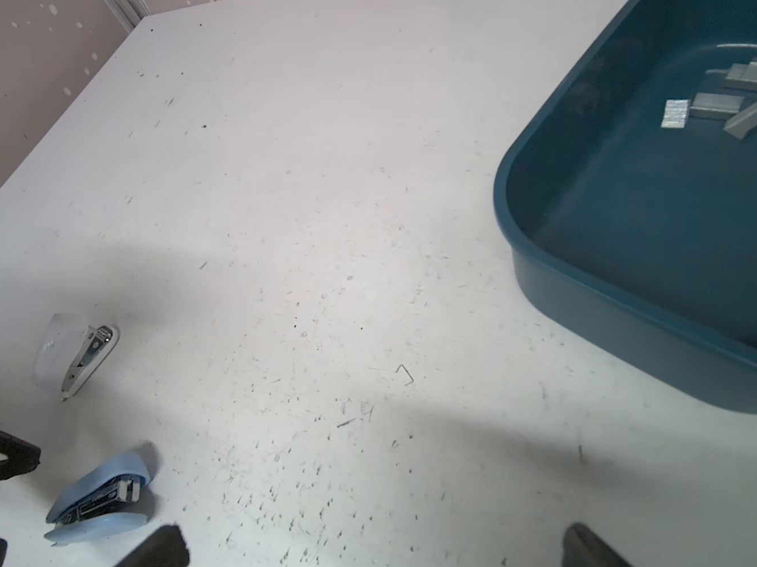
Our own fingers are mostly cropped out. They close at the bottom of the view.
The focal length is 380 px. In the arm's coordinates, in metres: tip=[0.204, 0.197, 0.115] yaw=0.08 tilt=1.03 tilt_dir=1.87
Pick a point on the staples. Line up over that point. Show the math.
Staples: pixel (718, 104)
Going straight down, the gripper lands at: (441, 551)
Offset right in the image: about 0.188 m
Offset up in the image: about 0.217 m
Image right, in the arm's axes = (cos(yaw), sin(yaw)) = (cos(0.08), sin(0.08)) = (0.997, 0.080)
Image up, in the arm's axes = (-sin(yaw), cos(yaw)) = (-0.080, 0.997)
Move = offset right * image right + offset up * image up = 0.188 * (0.997, 0.080) + 0.217 * (-0.080, 0.997) = (0.170, 0.231) m
Target = tip + move = (0.204, 0.197) + (0.170, 0.231) = (0.374, 0.428) m
Distance to move = sqrt(0.170^2 + 0.231^2) = 0.287 m
Lined up before the move (within 0.02 m)? 0.287 >= 0.02, so no
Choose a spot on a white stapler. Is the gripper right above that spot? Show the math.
White stapler: pixel (74, 355)
Going straight down, the gripper lands at: (441, 551)
Offset right in the image: about -0.261 m
Offset up in the image: about 0.123 m
Image right, in the arm's axes = (cos(yaw), sin(yaw)) = (cos(0.08), sin(0.08)) = (0.997, 0.080)
Image up, in the arm's axes = (-sin(yaw), cos(yaw)) = (-0.080, 0.997)
Move = offset right * image right + offset up * image up = -0.261 * (0.997, 0.080) + 0.123 * (-0.080, 0.997) = (-0.270, 0.102) m
Target = tip + move = (0.204, 0.197) + (-0.270, 0.102) = (-0.066, 0.299) m
Distance to move = sqrt((-0.270)^2 + 0.102^2) = 0.289 m
Lined up (within 0.02 m)? 0.289 >= 0.02, so no
